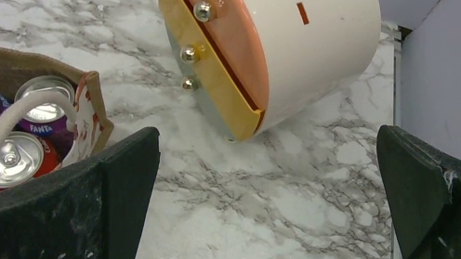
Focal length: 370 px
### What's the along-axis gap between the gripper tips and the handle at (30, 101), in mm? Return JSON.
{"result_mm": 69}

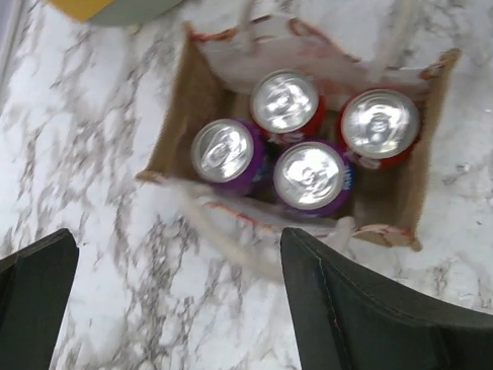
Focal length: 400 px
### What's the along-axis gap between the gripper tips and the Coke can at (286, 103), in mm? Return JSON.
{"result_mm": 181}

